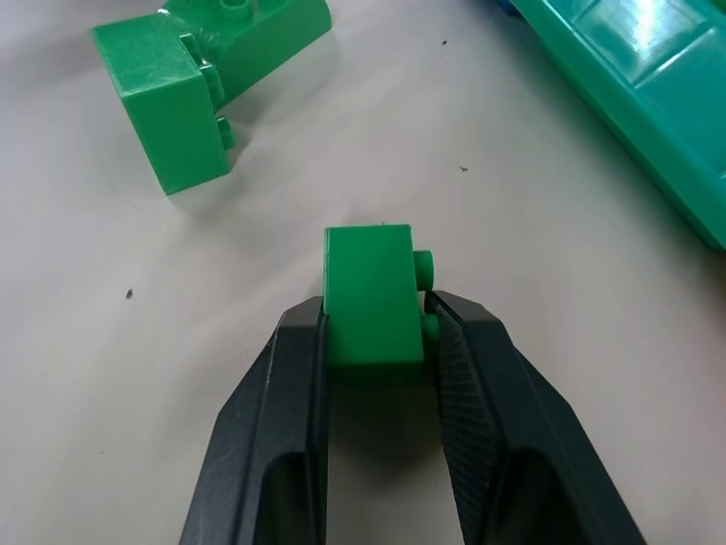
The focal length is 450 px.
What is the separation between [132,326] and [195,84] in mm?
61

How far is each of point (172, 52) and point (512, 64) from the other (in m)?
0.117

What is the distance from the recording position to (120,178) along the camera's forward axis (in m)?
0.135

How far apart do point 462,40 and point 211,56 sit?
0.094m

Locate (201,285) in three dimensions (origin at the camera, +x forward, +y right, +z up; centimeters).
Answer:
(11.6, -4.0, -0.4)

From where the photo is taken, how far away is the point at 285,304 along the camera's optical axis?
11.3 cm

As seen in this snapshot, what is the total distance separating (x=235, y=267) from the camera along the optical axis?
11.9 centimetres

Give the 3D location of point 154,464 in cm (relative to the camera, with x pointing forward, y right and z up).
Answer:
(9.4, -4.3, -4.1)

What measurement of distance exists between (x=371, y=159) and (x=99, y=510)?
111 mm

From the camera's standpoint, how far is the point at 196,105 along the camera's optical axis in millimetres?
111

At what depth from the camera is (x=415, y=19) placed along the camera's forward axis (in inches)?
6.87

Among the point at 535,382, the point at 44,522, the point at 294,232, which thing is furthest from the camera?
the point at 294,232

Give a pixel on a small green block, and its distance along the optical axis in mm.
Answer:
[370,299], 87 mm

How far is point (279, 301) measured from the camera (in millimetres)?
114

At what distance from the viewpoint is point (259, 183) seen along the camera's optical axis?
0.133 meters

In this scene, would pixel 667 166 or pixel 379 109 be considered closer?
pixel 667 166

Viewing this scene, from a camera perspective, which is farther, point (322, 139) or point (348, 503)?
point (322, 139)

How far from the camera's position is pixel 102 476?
0.093m
